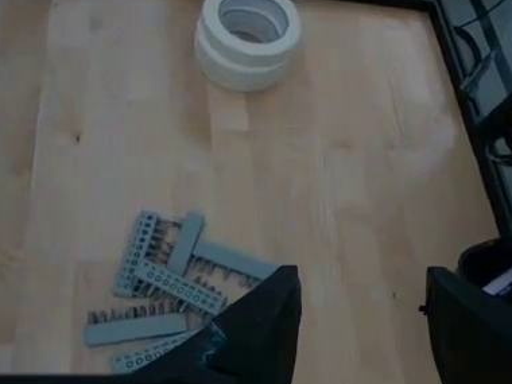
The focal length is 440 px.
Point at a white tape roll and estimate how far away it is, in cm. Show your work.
Position in the image: (244, 70)
Endpoints: (199, 23), (293, 50)
Apparent size = sqrt((293 - 199)^2 + (50 - 23)^2) = 98 px
Actual size: about 10.8 cm
Distance = focal length * actual size / apparent size = 440 * 10.8 / 98 = 48.5 cm
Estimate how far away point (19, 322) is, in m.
0.37
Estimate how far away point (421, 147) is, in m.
0.57
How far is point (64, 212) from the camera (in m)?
0.41
